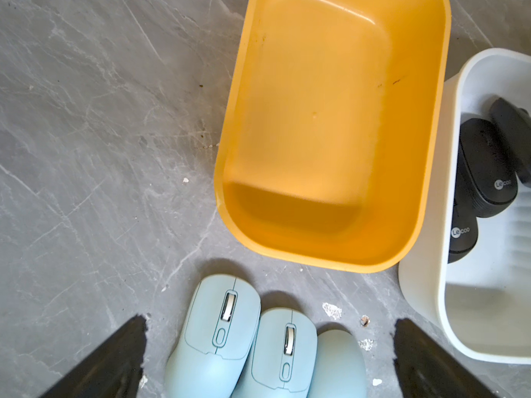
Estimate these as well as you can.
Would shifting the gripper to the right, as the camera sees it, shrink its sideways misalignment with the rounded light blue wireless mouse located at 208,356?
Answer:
no
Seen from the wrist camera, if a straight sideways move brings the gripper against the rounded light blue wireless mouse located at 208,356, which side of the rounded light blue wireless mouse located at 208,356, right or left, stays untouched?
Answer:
left
